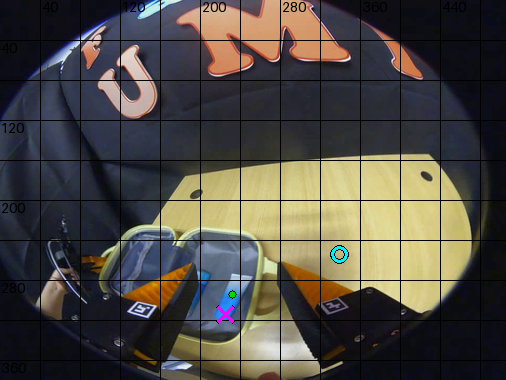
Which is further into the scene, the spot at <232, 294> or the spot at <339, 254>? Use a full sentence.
Of the pair the spot at <232, 294> and the spot at <339, 254>, the one farther out is the spot at <339, 254>.
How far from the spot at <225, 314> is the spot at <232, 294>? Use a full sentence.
The distance separating the spot at <232, 294> and the spot at <225, 314> is roughly 4.9 cm.
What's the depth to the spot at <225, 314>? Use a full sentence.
The distance between the lens and the spot at <225, 314> is 22.7 cm.
